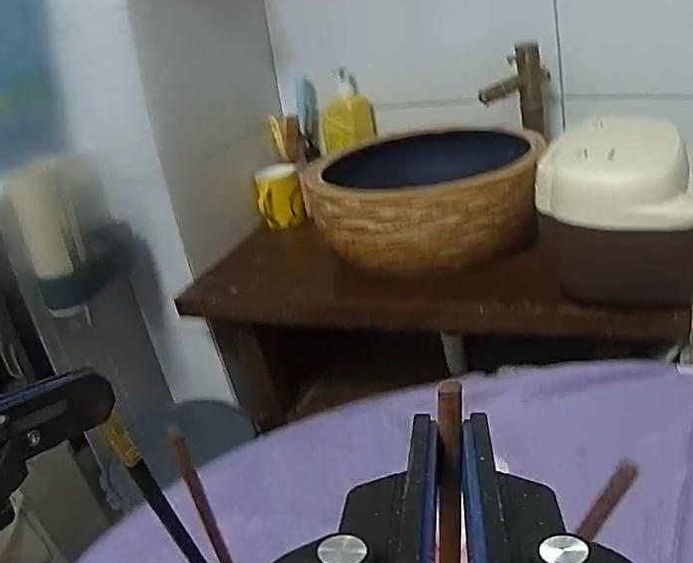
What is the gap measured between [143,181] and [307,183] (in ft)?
0.983

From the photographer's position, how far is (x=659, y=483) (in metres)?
0.434

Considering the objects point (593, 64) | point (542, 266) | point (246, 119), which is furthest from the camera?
point (246, 119)

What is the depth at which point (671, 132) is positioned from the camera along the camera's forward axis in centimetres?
71.3

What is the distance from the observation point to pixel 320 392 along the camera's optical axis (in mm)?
1142

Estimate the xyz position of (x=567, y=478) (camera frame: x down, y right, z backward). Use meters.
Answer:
(0.168, 0.182, -0.470)

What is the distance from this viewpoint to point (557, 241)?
69.9cm

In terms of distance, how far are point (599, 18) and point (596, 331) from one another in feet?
1.966

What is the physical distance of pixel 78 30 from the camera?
2.955ft

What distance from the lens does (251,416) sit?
3.803ft

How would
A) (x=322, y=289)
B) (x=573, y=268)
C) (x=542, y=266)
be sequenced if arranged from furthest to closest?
(x=322, y=289) → (x=542, y=266) → (x=573, y=268)

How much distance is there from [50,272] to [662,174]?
85.9 centimetres

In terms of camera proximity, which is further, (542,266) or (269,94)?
(269,94)

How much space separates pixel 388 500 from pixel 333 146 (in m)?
1.129

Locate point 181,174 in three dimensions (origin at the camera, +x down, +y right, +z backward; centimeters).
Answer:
(-18.1, -28.7, -101.3)

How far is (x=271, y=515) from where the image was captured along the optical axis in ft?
1.684

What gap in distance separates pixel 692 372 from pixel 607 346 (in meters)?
0.208

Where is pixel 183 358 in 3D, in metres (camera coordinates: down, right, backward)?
(0.149, -0.322, -1.163)

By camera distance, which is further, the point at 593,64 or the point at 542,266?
the point at 593,64

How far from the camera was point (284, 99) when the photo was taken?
4.160 ft

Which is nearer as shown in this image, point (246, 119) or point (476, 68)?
point (476, 68)

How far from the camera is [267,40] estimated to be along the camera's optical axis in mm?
1210

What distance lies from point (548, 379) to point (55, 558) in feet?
4.165
